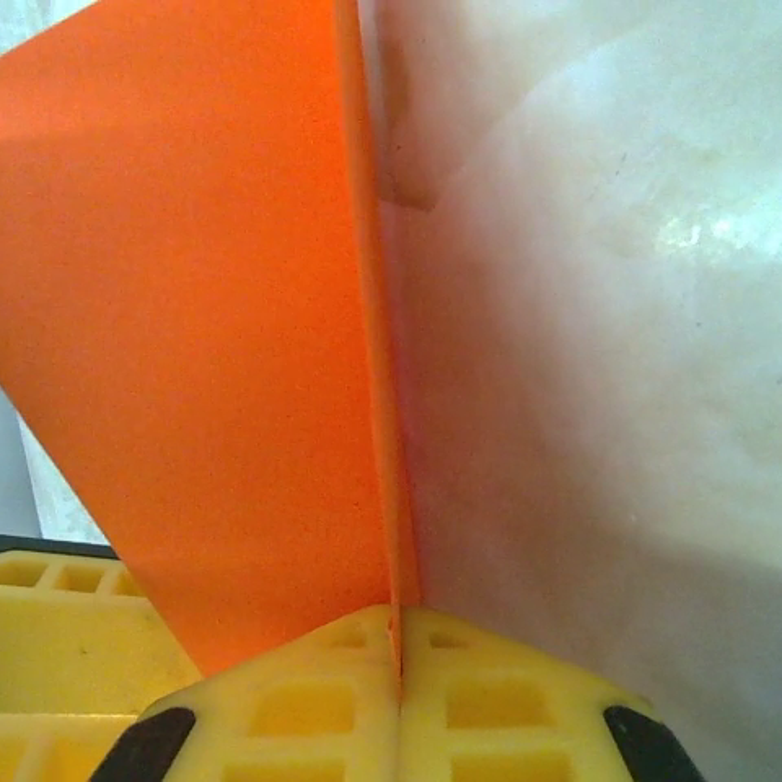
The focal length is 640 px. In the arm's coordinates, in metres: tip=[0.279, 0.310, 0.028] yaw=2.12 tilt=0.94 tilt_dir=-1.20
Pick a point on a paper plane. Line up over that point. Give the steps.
Paper plane: at (196, 326)
Where the gripper would land: (480, 597)
Offset right in the picture ≈ -0.034 m
Offset up in the picture ≈ 0.043 m
Picture right, in the arm's axes = (cos(yaw), sin(yaw)) = (cos(2.12), sin(2.12)) = (-0.522, 0.853)
Picture up, in the arm's axes = (-sin(yaw), cos(yaw)) = (-0.853, -0.522)
Move = offset right · picture right + offset up · picture up = -0.034 · (-0.522, 0.853) + 0.043 · (-0.853, -0.522) = (-0.019, -0.051) m
New position = tip + move = (0.279, 0.310) + (-0.019, -0.051) = (0.260, 0.259) m
Distance to move = √((-0.019)² + (-0.051)²) = 0.054 m
Already lined up (within 0.02 m)? 0.054 ≥ 0.02, so no
